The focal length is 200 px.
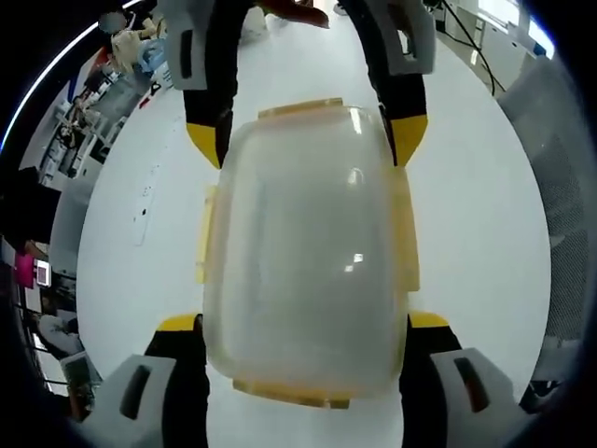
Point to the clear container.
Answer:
(303, 247)

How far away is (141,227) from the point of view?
0.776 feet

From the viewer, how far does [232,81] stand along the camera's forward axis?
3.35 inches

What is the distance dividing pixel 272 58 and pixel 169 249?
0.391 meters

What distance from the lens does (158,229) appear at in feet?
0.728

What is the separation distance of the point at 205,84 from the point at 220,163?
60 mm

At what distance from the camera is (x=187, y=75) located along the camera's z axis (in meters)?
0.064

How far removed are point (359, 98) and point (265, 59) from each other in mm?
254

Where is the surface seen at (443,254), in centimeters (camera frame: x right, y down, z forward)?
(11.8, 2.6, 13.4)

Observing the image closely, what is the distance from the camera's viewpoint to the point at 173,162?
25.6 cm

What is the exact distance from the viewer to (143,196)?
0.258 m

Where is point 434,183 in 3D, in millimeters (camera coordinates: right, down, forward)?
(123, -38, 152)

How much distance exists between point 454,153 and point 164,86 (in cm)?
77.8

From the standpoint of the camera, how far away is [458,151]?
0.153 m

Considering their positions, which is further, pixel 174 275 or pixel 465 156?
pixel 174 275

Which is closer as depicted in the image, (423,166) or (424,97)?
(424,97)

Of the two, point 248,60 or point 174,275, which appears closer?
point 174,275

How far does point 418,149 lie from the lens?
16.5 cm

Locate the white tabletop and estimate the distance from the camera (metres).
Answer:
(467,233), 0.131 metres
